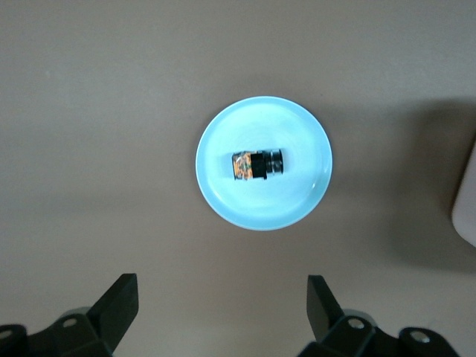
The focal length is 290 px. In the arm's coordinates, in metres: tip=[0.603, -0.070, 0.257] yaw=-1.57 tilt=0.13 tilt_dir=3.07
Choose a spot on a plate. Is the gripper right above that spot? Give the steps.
Plate: at (223, 198)
Going straight down, the gripper lands at: (234, 185)
Error right in the picture: about -0.017 m
Error up in the picture: about -0.018 m
Picture right, in the arm's axes = (cos(yaw), sin(yaw)) = (cos(-1.57), sin(-1.57)) = (0.001, -1.000)
Picture up, in the arm's axes = (-sin(yaw), cos(yaw)) = (1.000, 0.001)
Move = error right * picture right + error up * picture up = -0.017 * (0.001, -1.000) + (-0.018) * (1.000, 0.001) = (-0.018, 0.017) m
Goal = tip + move = (0.603, -0.070) + (-0.018, 0.017) = (0.585, -0.053) m
Distance to move = sqrt((-0.018)^2 + 0.017^2) = 0.025 m
Lined up (within 0.02 m)? 0.025 >= 0.02, so no
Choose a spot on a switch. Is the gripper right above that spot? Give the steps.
Switch: at (258, 164)
Going straight down, the gripper lands at: (234, 185)
Error right in the picture: about 0.033 m
Error up in the picture: about 0.035 m
Picture right, in the arm's axes = (cos(yaw), sin(yaw)) = (cos(-1.57), sin(-1.57)) = (0.001, -1.000)
Picture up, in the arm's axes = (-sin(yaw), cos(yaw)) = (1.000, 0.001)
Move = error right * picture right + error up * picture up = 0.033 * (0.001, -1.000) + 0.035 * (1.000, 0.001) = (0.035, -0.033) m
Goal = tip + move = (0.603, -0.070) + (0.035, -0.033) = (0.638, -0.103) m
Distance to move = sqrt(0.035^2 + (-0.033)^2) = 0.048 m
Lined up (within 0.02 m)? 0.048 >= 0.02, so no
